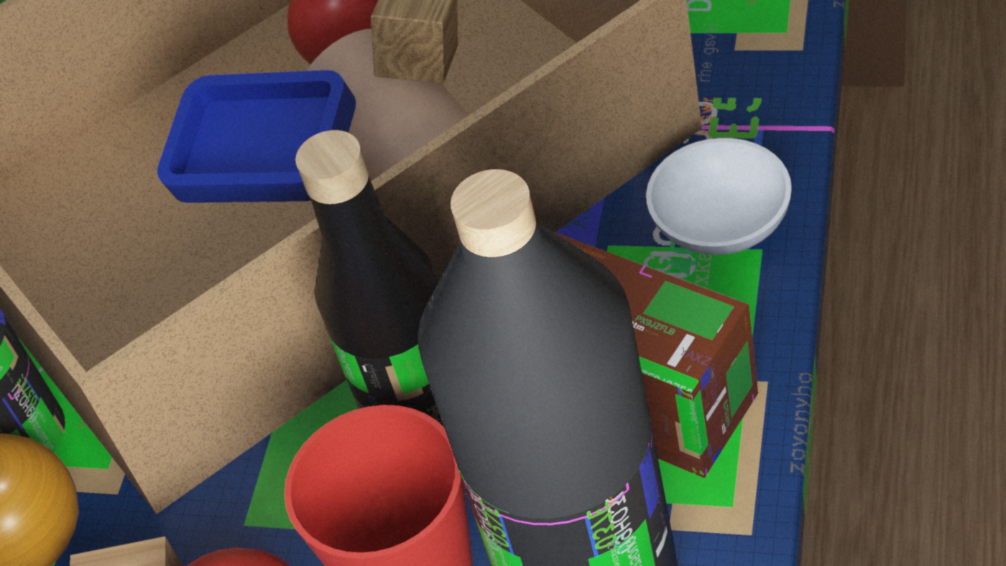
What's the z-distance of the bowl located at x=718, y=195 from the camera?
Estimated at 1069 millimetres.
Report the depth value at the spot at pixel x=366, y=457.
I'd estimate 905 millimetres.
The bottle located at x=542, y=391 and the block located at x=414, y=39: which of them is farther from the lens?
Farther: the block
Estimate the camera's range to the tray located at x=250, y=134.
1061 millimetres.
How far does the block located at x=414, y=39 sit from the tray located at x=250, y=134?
About 114 millimetres.
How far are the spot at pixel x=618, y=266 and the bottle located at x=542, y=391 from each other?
Close to 251 millimetres.
